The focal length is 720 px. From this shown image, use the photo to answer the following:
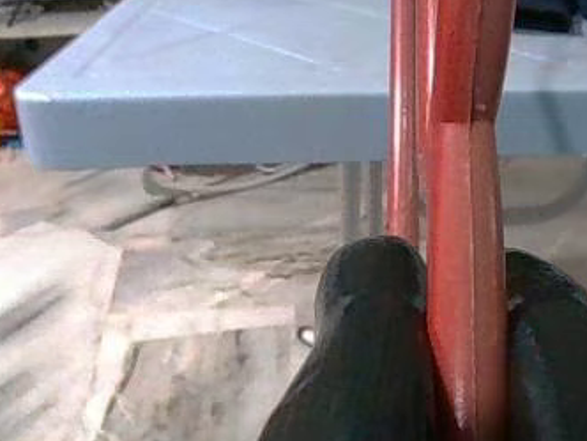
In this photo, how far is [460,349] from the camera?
68 millimetres

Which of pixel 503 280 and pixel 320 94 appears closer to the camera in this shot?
pixel 503 280

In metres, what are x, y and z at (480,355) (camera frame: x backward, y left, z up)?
(-0.067, -0.018, -0.013)

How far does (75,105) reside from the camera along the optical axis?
1.304ft

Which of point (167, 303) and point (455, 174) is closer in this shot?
point (455, 174)

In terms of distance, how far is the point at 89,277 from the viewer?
1570 millimetres

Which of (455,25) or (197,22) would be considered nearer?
(455,25)

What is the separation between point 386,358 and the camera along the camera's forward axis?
65 millimetres

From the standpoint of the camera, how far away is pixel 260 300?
1.45 m

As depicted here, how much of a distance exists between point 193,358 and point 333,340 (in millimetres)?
1278

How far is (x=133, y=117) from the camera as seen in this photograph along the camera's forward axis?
1.292ft

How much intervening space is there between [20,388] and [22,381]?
0.02 metres

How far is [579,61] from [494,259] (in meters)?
0.38

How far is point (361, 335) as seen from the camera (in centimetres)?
6.9

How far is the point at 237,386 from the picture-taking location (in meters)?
1.25

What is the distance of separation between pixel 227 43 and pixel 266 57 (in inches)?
1.81

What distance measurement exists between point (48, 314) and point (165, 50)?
1.11 metres

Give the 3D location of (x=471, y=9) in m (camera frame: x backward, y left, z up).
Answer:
(-0.079, -0.020, 0.024)

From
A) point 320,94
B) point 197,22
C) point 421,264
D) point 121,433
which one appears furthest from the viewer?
point 121,433

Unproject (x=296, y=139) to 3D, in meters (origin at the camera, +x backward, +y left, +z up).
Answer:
(-0.389, -0.003, 0.043)

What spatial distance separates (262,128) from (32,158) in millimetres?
125

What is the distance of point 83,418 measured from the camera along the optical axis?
1213mm

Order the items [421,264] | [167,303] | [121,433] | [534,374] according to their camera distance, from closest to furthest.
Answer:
[534,374] < [421,264] < [121,433] < [167,303]
